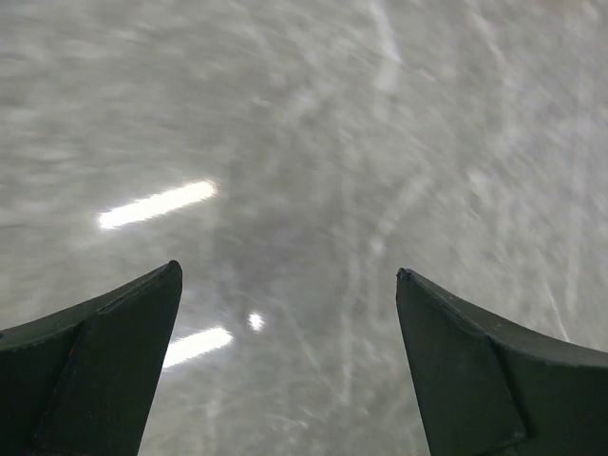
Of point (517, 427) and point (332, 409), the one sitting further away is point (332, 409).
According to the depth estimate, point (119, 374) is 10 centimeters from the camera.
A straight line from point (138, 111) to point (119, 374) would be 28 centimeters long.
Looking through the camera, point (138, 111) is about 32 centimeters away.
